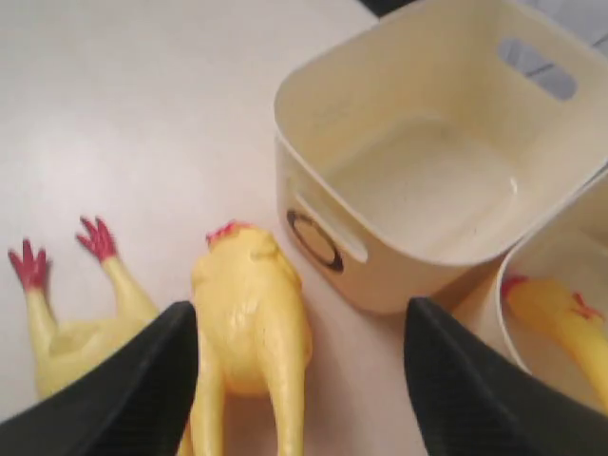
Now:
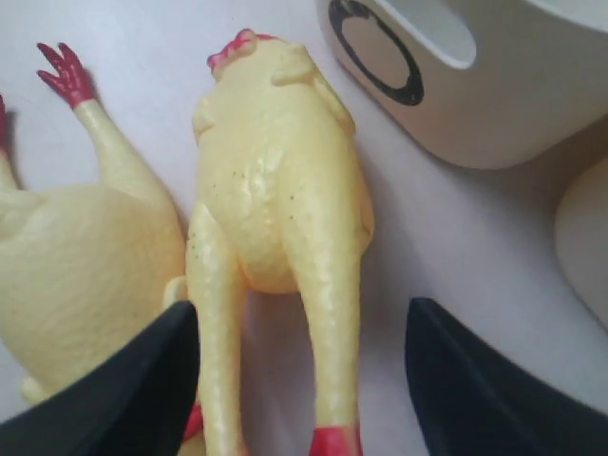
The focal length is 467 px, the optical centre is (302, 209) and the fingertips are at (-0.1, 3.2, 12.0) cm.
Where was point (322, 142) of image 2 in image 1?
[282, 295]
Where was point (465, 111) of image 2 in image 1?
[366, 282]
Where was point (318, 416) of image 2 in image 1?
out of view
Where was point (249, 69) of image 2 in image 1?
[234, 246]
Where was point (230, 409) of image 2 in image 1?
out of view
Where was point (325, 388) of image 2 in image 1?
[284, 441]
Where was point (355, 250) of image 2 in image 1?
[302, 363]
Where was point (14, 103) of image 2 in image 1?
[52, 255]
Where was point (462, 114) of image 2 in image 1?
[365, 283]
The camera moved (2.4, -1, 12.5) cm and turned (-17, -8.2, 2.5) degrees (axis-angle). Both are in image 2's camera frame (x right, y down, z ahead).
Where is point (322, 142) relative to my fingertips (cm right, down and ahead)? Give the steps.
Same point in image 1: (282, 295)
Lens distortion: small
With the camera's turn undone = (282, 295) rotated by (17, 8.2, -2.5) degrees = (350, 154)
Disparity in x = 350 − 322 = 28 px
Pixels from centre = 350 − 302 = 48 px
Depth = (focal length × move right − pixels from centre × move ahead) ÷ disparity = (467 × 2.4 − 48 × 12.5) ÷ 28 = (1120.8 − 600) ÷ 28 = 520.8 ÷ 28 = 18.6 cm
Right of the camera = (x − centre x) × depth ÷ focal length = (322 − 302) × 18.6 ÷ 467 = 0.8 cm
Down from the camera = (y − centre y) × depth ÷ focal length = (142 − 209) × 18.6 ÷ 467 = -2.7 cm
Offset = (right, down, depth) − fingertips = (0.8, -2.7, 18.6) − (-0.1, 3.2, 12.0) = (0.9, -5.9, 6.6) cm
Between the fingers? no
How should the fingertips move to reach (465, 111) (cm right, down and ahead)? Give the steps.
Same point in image 1: (366, 282)
Lens distortion: small
With the camera's turn undone = (366, 282) rotated by (17, 8.2, -2.5) degrees = (436, 138)
Disparity in x = 436 − 465 = -29 px
Pixels from centre = 436 − 302 = 134 px
Depth = (focal length × move right − pixels from centre × move ahead) ÷ disparity = (467 × 2.4 − 134 × 12.5) ÷ (-29) = (1120.8 − 1675) ÷ (-29) = -554.2 ÷ (-29) = 19.1 cm
Right of the camera = (x − centre x) × depth ÷ focal length = (465 − 302) × 19.1 ÷ 467 = 6.7 cm
Down from the camera = (y − centre y) × depth ÷ focal length = (111 − 209) × 19.1 ÷ 467 = -4.0 cm
Offset = (right, down, depth) − fingertips = (6.7, -4.0, 19.1) − (-0.1, 3.2, 12.0) = (6.8, -7.2, 7.1) cm
Between the fingers? no
